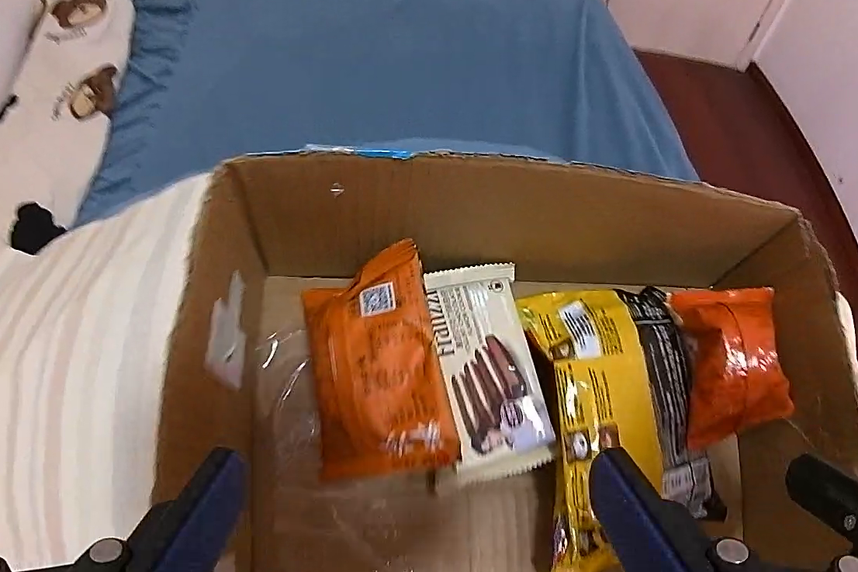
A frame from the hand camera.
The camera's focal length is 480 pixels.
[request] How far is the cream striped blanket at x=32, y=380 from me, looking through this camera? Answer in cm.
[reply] 23.6 centimetres
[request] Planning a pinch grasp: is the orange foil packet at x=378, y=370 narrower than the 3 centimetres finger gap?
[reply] no
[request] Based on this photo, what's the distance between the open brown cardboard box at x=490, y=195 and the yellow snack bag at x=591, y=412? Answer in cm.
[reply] 11.8 centimetres
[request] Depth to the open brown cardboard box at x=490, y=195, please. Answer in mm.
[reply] 209 millimetres
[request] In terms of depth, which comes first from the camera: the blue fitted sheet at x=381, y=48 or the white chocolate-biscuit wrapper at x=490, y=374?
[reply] the white chocolate-biscuit wrapper
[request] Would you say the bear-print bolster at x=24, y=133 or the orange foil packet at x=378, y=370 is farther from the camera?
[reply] the bear-print bolster
